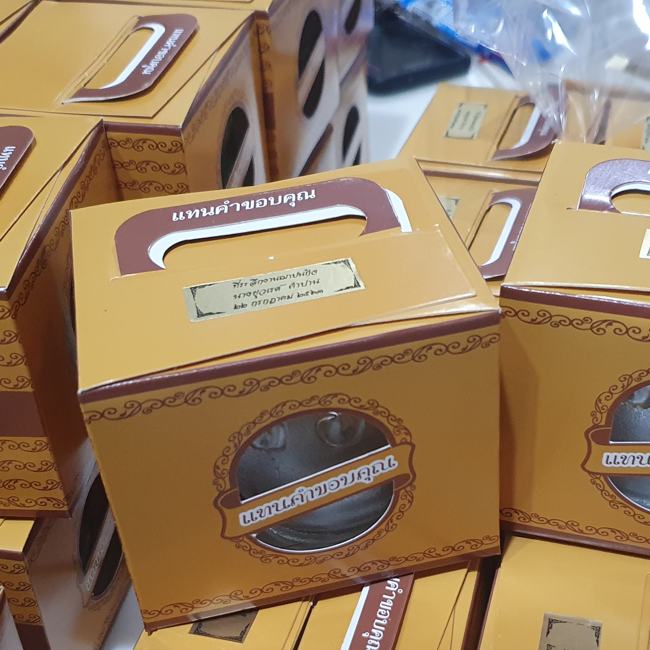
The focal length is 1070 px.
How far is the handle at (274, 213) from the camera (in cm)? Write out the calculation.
Opposite edges: (114, 244), (401, 199)
True span ≈ 9.5 cm
Apparent span = √((401 − 114)² + (244 − 199)²) = 291 px
Distance = focal length × true span / apparent span = 1070 × 9.5 / 291 = 34.9 cm
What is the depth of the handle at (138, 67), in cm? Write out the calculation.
Opposite edges: (62, 102), (196, 19)
True span ≈ 6.2 cm
Apparent span = √((196 − 62)² + (102 − 19)²) = 158 px
Distance = focal length × true span / apparent span = 1070 × 6.2 / 158 = 42.0 cm
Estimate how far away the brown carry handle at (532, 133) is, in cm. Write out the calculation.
Opposite edges: (526, 95), (497, 160)
True span ≈ 3.9 cm
Apparent span = √((526 − 497)² + (160 − 95)²) = 71 px
Distance = focal length × true span / apparent span = 1070 × 3.9 / 71 = 58.8 cm
